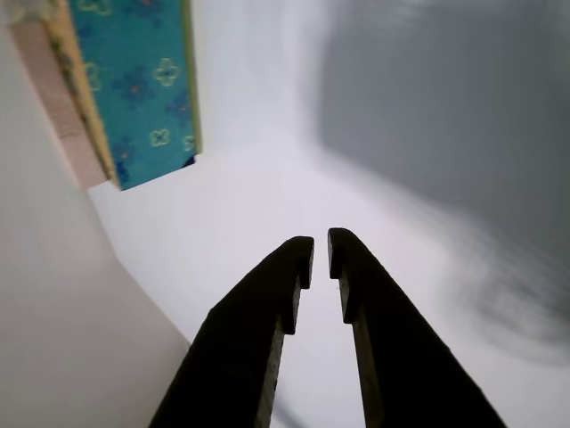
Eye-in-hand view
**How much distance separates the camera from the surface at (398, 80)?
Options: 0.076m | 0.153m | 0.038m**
0.153m

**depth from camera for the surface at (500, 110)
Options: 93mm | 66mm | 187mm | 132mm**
132mm

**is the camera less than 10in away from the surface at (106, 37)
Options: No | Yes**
Yes

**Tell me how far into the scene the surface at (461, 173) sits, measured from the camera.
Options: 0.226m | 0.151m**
0.151m

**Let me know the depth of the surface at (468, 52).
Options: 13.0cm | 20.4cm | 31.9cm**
13.0cm

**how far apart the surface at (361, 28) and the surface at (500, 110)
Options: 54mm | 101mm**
54mm

